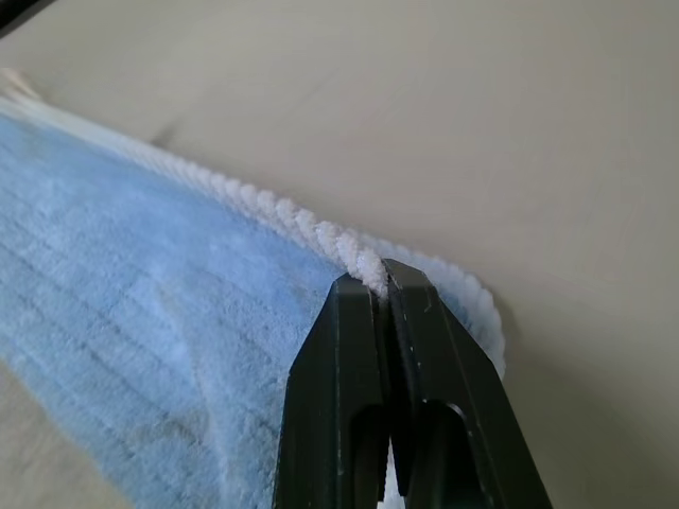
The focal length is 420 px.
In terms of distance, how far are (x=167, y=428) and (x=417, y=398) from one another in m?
0.069

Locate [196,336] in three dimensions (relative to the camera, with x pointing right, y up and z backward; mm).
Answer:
(-35, -21, -108)

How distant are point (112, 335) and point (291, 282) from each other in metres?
0.059

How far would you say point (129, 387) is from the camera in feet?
0.362

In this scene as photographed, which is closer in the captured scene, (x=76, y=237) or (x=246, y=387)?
(x=246, y=387)

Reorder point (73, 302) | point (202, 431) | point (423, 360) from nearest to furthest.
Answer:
point (423, 360)
point (202, 431)
point (73, 302)

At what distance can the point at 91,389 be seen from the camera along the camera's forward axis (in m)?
0.116

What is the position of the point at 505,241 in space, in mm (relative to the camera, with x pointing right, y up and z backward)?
(55, 4, -133)

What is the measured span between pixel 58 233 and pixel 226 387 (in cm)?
10.5

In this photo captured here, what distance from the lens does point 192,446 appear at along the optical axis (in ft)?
0.305

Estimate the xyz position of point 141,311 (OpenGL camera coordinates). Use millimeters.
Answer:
(-56, -17, -122)

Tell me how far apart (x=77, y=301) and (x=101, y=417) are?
0.042m

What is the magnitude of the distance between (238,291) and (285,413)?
5.7 centimetres

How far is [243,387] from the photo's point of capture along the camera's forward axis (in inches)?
3.71

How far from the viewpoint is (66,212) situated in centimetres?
16.1

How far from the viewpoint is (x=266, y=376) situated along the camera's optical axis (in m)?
0.094

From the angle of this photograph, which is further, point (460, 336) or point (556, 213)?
point (556, 213)

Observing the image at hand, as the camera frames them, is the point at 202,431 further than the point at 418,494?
Yes

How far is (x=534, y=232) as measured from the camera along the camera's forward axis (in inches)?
5.24

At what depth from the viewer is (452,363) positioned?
0.062m

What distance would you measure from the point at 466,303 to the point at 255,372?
2.25 inches

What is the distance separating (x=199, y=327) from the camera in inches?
4.29

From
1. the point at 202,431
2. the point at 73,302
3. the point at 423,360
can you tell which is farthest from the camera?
the point at 73,302
